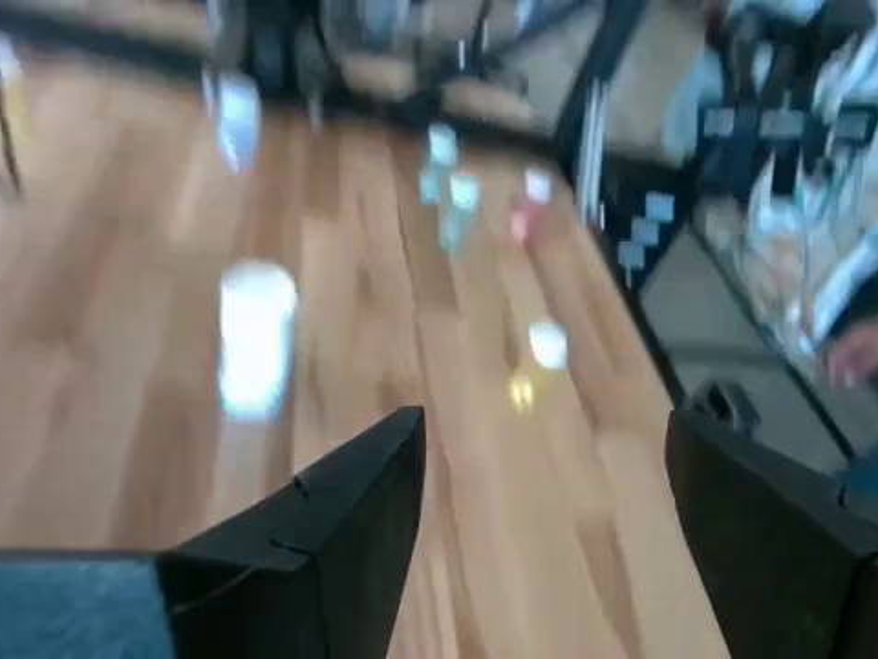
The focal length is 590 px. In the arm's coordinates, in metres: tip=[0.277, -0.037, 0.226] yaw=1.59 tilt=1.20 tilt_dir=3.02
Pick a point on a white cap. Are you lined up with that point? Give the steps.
White cap: pixel (546, 332)
Going straight down, the gripper lands: below the picture
Error right in the picture ≈ 0.087 m
Error up in the picture ≈ 0.250 m
Picture right, in the arm's axes = (cos(yaw), sin(yaw)) = (cos(1.59), sin(1.59)) = (-0.019, 1.000)
Picture up, in the arm's axes = (-sin(yaw), cos(yaw)) = (-1.000, -0.019)
Move = error right · picture right + error up · picture up = 0.087 · (-0.019, 1.000) + 0.250 · (-1.000, -0.019) = (-0.252, 0.082) m
Target = tip + move = (0.277, -0.037) + (-0.252, 0.082) = (0.025, 0.045) m
Distance to move = √((-0.252)² + 0.082²) = 0.265 m
Lined up (within 0.02 m)? 0.265 ≥ 0.02, so no
